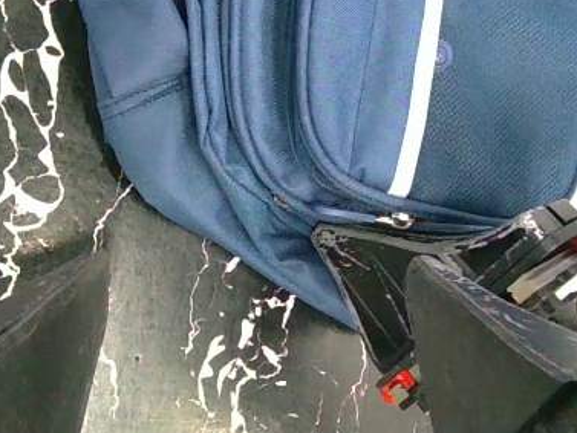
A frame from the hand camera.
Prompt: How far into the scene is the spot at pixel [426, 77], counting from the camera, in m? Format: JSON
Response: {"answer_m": 0.253}

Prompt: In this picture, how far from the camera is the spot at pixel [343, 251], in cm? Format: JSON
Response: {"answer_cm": 26.9}

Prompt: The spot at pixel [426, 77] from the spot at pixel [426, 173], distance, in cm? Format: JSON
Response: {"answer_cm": 4.1}

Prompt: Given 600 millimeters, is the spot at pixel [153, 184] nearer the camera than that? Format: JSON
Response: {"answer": true}

